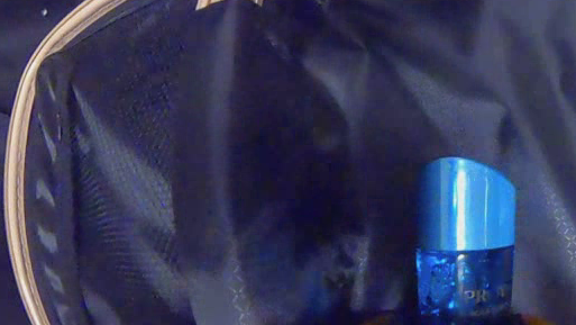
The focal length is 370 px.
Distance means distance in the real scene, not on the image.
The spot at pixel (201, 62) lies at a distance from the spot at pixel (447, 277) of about 12.6 centimeters.
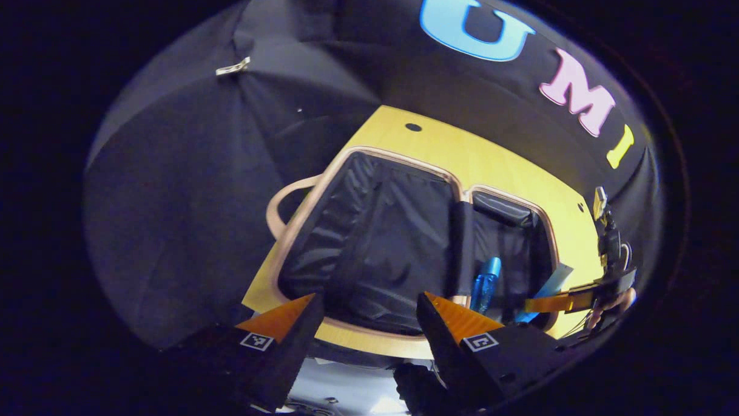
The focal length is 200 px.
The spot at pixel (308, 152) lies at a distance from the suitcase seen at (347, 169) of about 41.7 centimeters.
